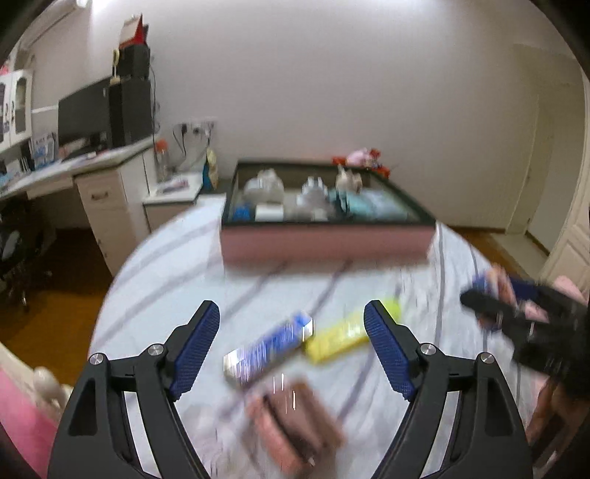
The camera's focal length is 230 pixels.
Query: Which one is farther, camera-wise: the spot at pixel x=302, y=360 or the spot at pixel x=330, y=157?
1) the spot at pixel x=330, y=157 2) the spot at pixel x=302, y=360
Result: 1
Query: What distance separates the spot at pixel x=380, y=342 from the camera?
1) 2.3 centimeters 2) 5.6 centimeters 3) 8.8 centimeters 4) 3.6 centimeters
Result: 3
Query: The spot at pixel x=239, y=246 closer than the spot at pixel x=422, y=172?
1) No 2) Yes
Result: 2
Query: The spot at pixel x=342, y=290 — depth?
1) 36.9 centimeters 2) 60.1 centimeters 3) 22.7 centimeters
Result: 3
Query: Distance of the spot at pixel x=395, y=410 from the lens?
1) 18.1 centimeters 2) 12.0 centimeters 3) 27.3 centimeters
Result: 2
